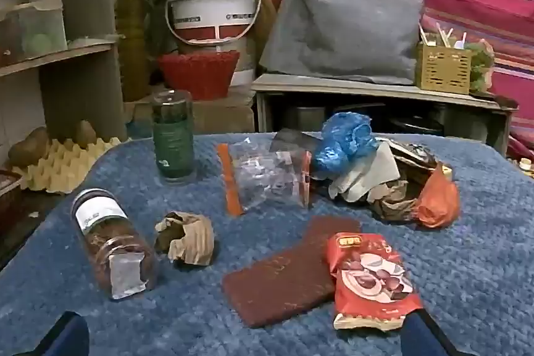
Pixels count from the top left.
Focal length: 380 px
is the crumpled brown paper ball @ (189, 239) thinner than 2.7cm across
No.
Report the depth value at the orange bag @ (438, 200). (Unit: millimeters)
397mm.
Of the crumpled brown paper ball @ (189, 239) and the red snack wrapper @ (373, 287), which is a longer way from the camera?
The crumpled brown paper ball.
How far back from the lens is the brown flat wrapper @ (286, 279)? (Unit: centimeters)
31cm.
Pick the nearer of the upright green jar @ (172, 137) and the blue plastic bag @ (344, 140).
The blue plastic bag.
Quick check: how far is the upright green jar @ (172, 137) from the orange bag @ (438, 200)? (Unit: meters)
0.34m.
